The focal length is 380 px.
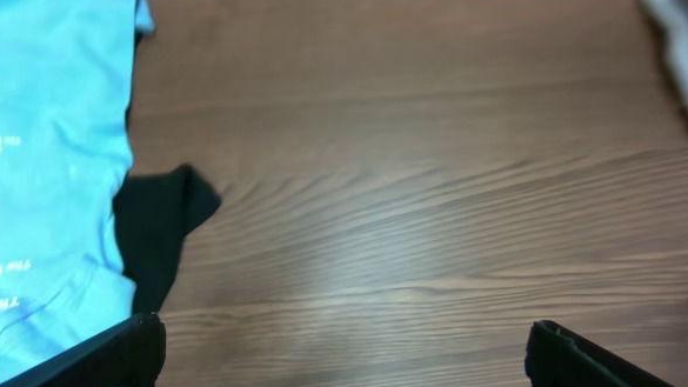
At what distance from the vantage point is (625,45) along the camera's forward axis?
492 millimetres

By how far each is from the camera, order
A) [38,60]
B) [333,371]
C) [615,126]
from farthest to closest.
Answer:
[615,126] > [38,60] > [333,371]

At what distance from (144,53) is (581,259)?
21.05 inches

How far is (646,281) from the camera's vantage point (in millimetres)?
405

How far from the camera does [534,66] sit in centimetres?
47.1

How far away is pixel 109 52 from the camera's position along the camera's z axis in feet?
1.333

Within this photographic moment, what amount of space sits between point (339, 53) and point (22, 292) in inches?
15.41

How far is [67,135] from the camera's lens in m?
0.378

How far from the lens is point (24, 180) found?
359 millimetres

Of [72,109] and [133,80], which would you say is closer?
[72,109]

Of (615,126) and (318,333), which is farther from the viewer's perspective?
(615,126)

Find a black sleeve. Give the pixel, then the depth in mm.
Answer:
(160, 226), 358 mm

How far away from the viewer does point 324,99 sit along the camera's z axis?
1.425 feet

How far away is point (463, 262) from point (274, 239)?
19.7cm

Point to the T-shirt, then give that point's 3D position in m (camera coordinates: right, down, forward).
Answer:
[41, 127], at (-0.296, -0.064, 0.375)

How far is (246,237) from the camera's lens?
1.262 feet

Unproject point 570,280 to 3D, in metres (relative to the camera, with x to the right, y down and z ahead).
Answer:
(0.241, 0.093, 0.399)

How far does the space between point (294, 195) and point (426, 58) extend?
0.232 metres

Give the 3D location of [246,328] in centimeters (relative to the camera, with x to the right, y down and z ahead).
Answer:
(-9.3, 12.8, 36.1)
